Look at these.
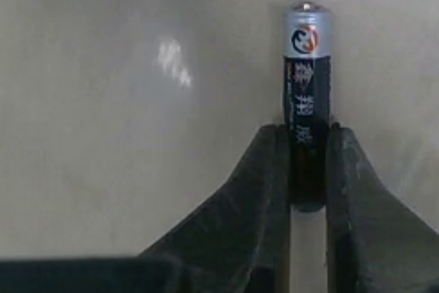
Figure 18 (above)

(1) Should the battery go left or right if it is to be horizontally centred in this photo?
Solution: left
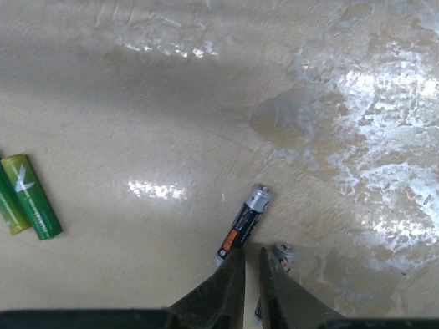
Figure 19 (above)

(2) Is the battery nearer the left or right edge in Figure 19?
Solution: left
